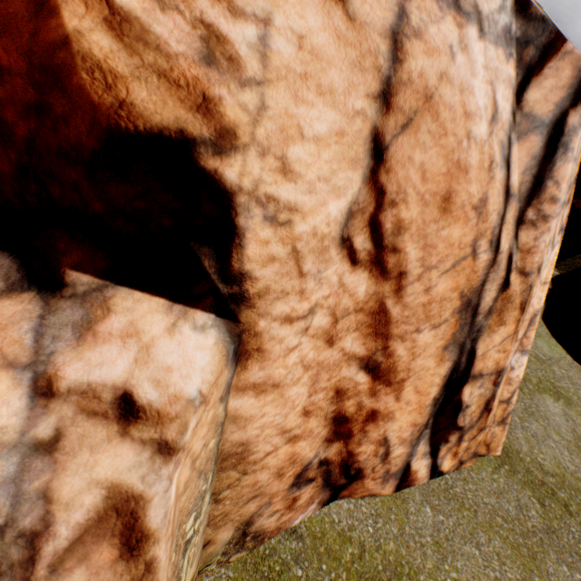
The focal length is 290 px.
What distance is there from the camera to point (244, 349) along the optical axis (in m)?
2.60

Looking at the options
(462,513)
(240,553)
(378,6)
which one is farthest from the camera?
(462,513)

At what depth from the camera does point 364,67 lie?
238 cm

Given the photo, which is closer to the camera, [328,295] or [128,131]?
[128,131]

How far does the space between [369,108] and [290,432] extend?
3.50m

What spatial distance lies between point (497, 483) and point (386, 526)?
10.6ft

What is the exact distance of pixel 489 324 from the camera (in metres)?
4.91

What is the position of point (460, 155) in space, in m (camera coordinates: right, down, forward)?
(1.95, -1.55, 3.34)

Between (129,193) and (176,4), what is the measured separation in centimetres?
112

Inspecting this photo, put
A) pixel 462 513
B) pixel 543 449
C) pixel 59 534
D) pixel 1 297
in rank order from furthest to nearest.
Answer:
pixel 543 449 > pixel 462 513 > pixel 1 297 > pixel 59 534

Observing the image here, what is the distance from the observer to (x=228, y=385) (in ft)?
8.02

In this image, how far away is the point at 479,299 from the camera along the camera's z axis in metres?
4.51

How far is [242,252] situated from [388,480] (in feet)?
17.3

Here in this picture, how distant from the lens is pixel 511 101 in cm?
383

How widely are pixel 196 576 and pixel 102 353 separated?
364 centimetres

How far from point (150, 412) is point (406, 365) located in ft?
11.7

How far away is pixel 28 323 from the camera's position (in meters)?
1.80

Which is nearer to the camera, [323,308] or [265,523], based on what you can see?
[323,308]

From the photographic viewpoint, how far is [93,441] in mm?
1685

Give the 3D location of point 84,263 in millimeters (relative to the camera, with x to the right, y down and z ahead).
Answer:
(-1493, -194, 2109)

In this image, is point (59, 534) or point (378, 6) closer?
point (59, 534)

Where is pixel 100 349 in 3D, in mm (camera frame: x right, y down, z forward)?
(-1233, 380, 1884)

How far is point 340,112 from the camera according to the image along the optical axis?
7.82 feet
